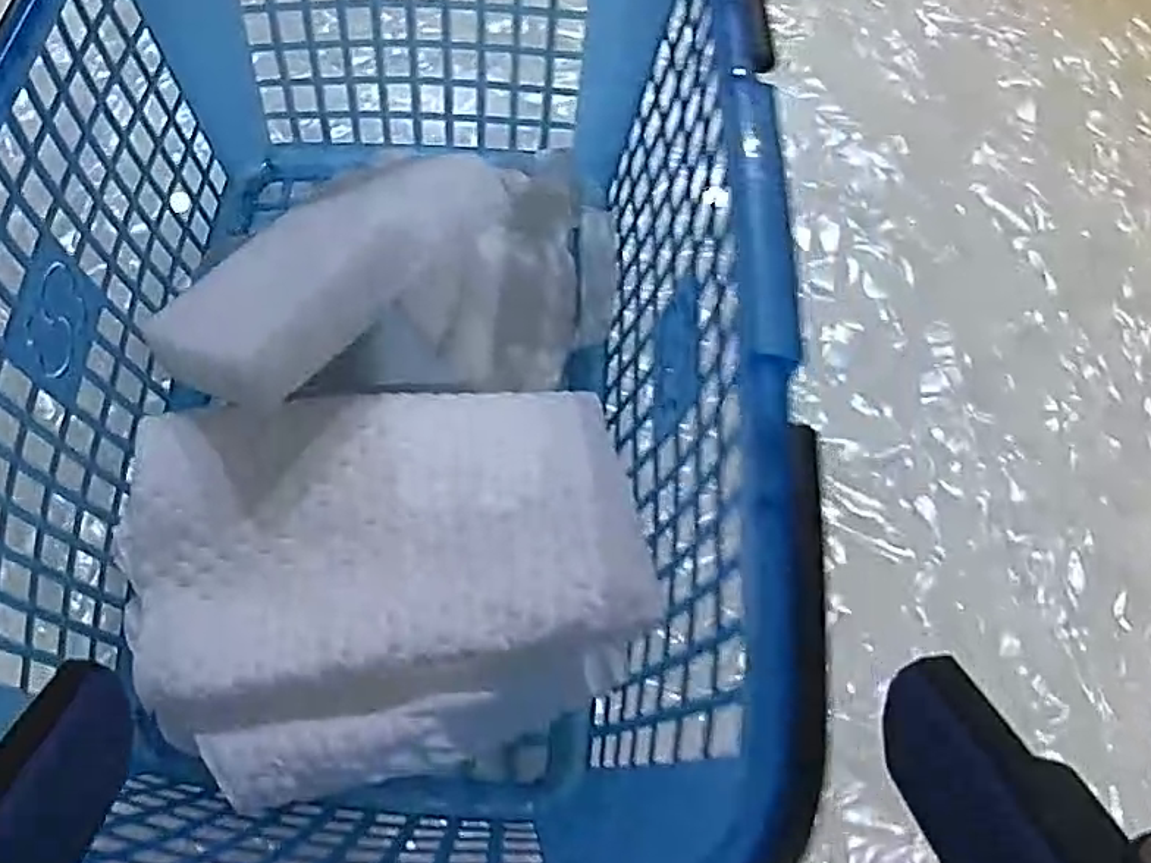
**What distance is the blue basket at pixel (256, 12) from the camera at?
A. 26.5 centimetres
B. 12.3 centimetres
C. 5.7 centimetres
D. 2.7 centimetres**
A

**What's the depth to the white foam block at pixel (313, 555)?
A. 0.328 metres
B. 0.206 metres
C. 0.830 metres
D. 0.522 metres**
B

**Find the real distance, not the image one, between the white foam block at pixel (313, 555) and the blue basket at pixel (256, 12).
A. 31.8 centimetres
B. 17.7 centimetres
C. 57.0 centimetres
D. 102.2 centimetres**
B

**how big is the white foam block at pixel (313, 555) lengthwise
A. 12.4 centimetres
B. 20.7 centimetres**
A

